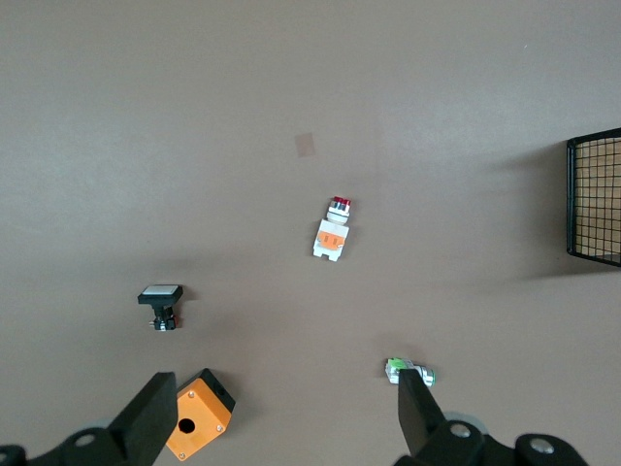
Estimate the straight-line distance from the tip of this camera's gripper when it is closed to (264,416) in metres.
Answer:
0.435

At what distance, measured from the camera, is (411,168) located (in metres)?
0.501

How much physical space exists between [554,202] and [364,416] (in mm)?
400

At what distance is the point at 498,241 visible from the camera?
1.678 feet

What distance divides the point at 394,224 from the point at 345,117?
0.511 feet

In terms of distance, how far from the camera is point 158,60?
1.594 ft

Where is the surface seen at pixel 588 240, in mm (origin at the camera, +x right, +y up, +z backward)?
(367, -4, -497)

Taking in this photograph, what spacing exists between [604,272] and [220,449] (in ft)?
1.980

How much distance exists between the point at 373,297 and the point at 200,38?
41.2 cm

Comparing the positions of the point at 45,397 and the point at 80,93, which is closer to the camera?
the point at 80,93

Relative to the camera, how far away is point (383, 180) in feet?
1.650

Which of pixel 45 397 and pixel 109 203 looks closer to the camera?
pixel 109 203

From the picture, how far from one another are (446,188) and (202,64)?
36.1 cm

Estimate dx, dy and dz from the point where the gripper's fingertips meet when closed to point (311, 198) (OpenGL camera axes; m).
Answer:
(0.008, 0.114, -0.342)

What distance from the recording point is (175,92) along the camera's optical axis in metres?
0.491

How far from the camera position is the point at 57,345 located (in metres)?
0.535

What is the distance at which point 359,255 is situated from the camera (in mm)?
516

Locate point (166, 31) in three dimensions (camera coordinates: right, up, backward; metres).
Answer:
(-0.190, 0.266, -0.481)

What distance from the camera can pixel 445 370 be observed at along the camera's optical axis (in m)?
0.535

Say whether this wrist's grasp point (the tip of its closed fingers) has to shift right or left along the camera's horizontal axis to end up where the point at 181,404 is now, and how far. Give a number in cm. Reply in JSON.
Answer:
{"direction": "left", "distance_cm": 15.7}

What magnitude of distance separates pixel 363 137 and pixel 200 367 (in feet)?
1.292

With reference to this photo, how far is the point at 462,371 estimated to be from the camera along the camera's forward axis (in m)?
0.535

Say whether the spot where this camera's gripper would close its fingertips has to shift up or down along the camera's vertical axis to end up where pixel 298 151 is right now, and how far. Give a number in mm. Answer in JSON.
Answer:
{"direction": "up", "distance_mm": 175}

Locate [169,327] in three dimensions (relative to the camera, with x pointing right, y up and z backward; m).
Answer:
(-0.197, -0.123, -0.511)
